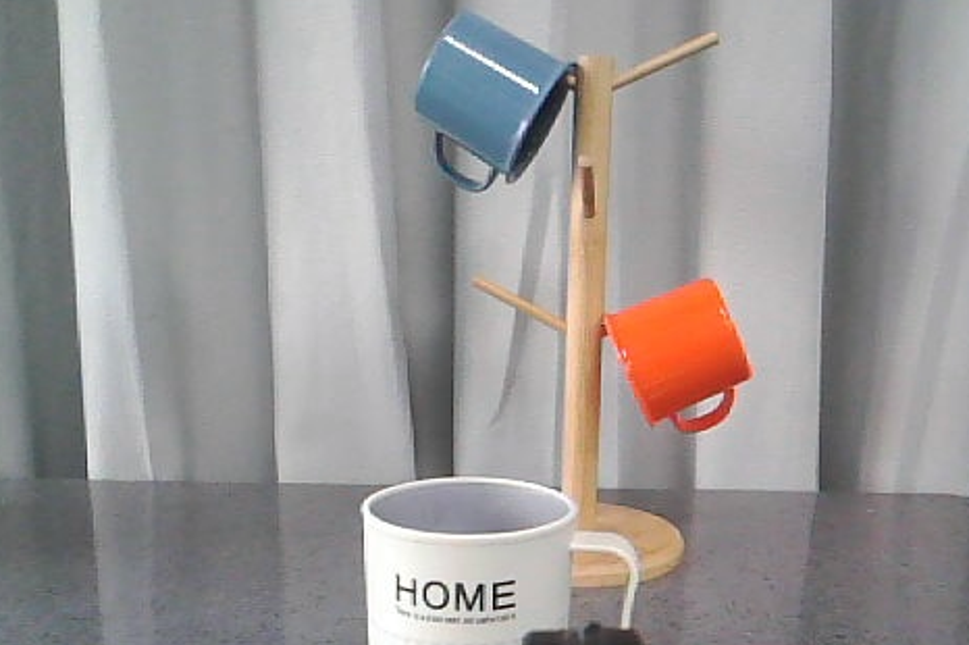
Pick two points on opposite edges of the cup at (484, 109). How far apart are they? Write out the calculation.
Physical size: about 7.5 cm
Edges: (420, 75), (543, 140)
Size in pixels = sqrt((543 - 420)^2 + (140 - 75)^2) = 139 px
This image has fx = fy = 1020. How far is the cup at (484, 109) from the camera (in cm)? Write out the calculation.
Depth = focal length * physical size / size in pixels = 1020 * 7.5 / 139 = 55.0 cm
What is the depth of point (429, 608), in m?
0.366
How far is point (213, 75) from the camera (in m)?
0.720
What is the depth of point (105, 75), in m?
0.683
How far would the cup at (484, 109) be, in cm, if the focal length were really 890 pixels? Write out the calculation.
Depth = focal length * physical size / size in pixels = 890 * 7.5 / 139 = 48.0 cm
